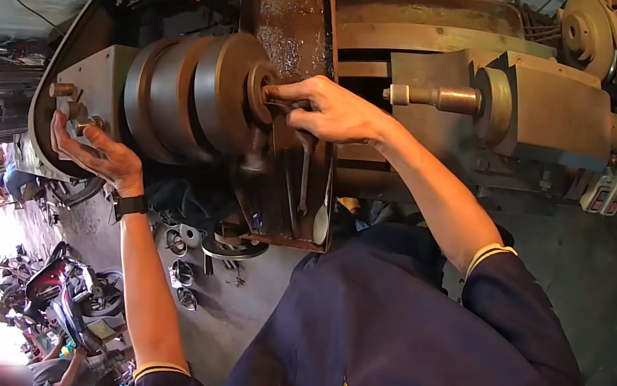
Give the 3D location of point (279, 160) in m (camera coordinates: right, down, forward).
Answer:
(-0.054, -0.061, 0.523)

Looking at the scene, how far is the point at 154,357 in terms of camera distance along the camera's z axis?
0.28 meters

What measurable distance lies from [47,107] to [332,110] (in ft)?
1.70

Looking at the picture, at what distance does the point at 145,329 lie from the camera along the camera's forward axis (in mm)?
295

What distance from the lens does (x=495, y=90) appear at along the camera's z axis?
0.22m

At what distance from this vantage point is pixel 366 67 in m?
0.50

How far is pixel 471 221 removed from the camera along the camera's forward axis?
0.933 ft

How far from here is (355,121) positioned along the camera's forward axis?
0.932 ft

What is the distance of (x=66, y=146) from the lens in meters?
0.24

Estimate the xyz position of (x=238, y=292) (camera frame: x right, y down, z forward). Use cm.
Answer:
(-41.3, 61.7, 163.2)

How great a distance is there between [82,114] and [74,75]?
7.8cm

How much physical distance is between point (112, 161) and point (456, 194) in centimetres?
39.9

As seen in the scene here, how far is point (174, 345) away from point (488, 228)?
420mm

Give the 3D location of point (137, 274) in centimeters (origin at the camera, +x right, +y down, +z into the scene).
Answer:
(-22.0, 11.0, 31.3)

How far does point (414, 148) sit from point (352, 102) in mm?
84

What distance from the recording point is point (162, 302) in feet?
1.05

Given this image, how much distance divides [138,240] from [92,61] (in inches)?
10.95

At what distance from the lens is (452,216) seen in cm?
29.2
